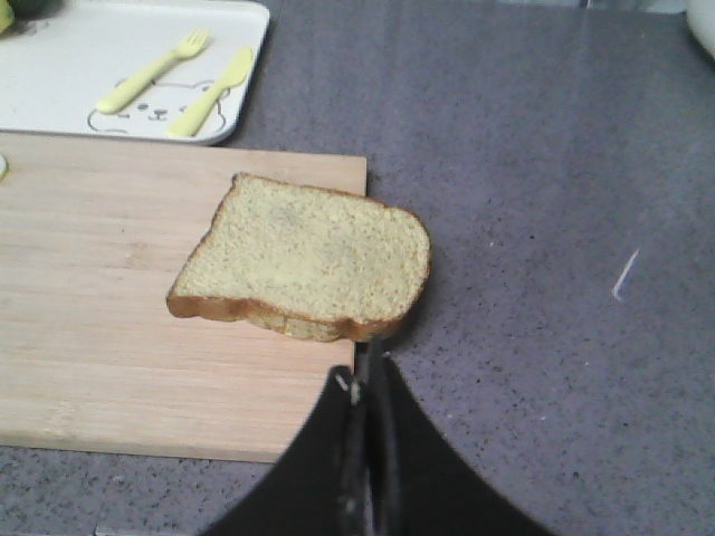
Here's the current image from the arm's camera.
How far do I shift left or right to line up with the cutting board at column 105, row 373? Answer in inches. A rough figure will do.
5 inches to the left
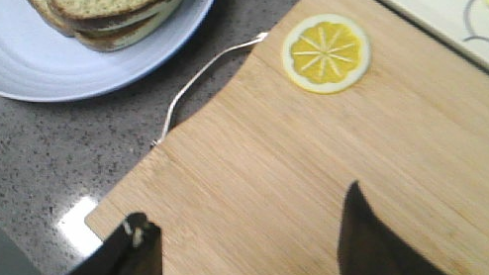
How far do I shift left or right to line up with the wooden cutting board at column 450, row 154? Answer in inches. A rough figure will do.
5 inches to the right
